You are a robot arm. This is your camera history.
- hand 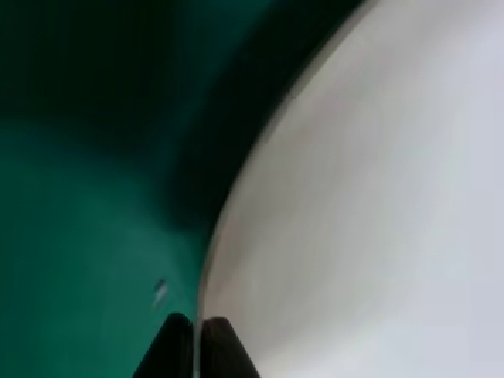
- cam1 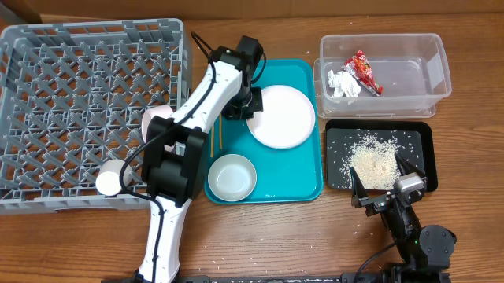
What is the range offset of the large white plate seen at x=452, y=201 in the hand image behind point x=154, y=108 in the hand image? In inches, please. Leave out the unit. 1
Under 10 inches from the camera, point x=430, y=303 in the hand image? yes
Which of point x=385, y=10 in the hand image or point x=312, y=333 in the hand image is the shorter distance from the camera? point x=385, y=10 in the hand image
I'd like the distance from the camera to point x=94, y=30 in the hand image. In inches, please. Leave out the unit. 3
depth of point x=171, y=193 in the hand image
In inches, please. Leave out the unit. 4
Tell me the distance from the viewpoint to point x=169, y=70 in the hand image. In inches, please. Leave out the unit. 4
